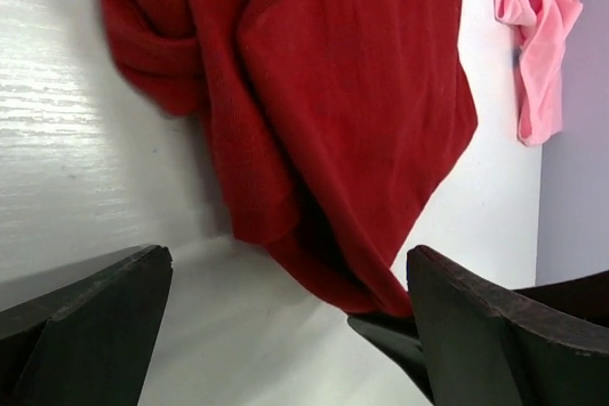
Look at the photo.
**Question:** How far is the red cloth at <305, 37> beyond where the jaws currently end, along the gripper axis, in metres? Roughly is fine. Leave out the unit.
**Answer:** 0.07

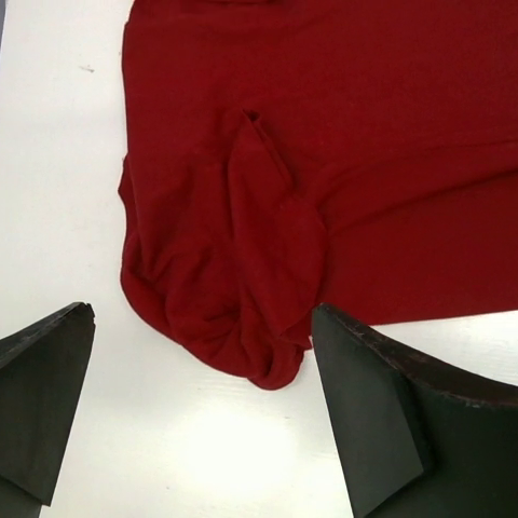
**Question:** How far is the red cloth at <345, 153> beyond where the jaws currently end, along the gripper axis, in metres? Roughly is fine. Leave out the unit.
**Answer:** 0.21

